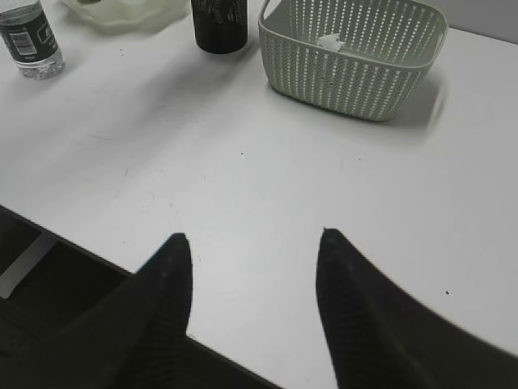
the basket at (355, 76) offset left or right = 114 millimetres right
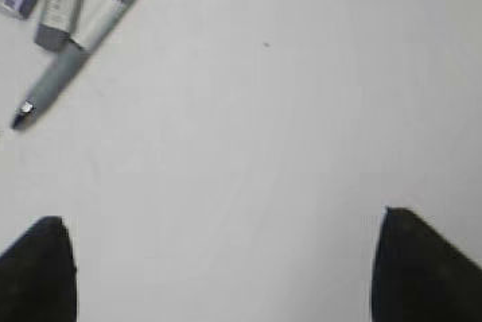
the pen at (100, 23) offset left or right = 60 millimetres left
